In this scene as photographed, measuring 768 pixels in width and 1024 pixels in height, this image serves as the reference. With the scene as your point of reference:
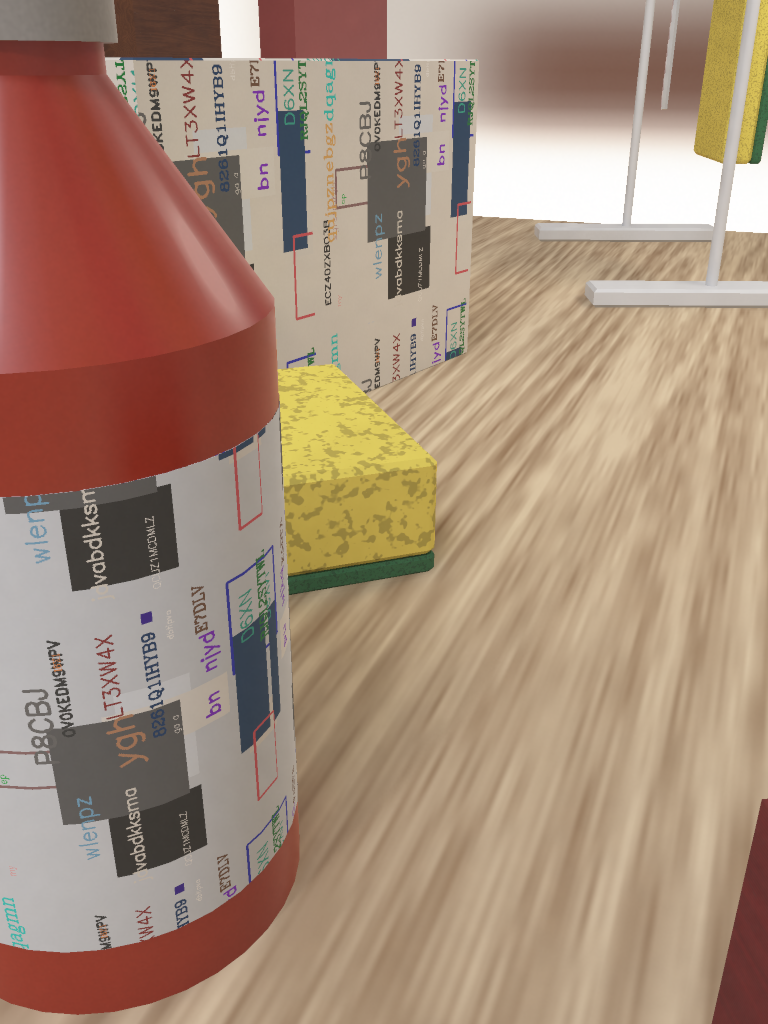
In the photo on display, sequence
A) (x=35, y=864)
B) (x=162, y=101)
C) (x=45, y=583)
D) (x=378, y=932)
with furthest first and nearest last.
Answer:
(x=162, y=101), (x=378, y=932), (x=35, y=864), (x=45, y=583)

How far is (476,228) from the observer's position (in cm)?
91.5

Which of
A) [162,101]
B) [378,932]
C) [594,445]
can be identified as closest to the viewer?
[378,932]

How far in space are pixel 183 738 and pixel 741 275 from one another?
0.68 meters

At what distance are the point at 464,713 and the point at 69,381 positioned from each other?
148 millimetres

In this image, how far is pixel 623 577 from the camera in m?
0.30

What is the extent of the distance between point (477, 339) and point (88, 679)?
44.5 centimetres

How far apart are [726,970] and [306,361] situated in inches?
12.81

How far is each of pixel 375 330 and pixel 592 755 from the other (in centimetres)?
27.7

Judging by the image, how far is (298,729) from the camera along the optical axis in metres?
0.23

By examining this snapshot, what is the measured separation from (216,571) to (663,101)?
731 mm

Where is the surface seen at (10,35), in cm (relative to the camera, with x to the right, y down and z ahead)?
(-4.5, -5.8, 11.6)

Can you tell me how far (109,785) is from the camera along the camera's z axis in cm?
14.1

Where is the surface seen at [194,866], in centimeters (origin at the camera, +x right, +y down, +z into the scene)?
(-3.1, 5.8, 15.5)

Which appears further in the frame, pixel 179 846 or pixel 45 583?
pixel 179 846

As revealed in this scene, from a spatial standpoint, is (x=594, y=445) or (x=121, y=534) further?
(x=594, y=445)

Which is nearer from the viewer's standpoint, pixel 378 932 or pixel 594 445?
pixel 378 932

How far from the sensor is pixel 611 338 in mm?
553

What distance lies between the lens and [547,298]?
2.119 feet

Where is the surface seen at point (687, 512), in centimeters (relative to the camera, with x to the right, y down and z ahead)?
(10.8, 0.0, 34.0)

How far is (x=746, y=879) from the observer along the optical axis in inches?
4.87

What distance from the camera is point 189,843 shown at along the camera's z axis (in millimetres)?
153

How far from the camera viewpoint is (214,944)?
165 millimetres
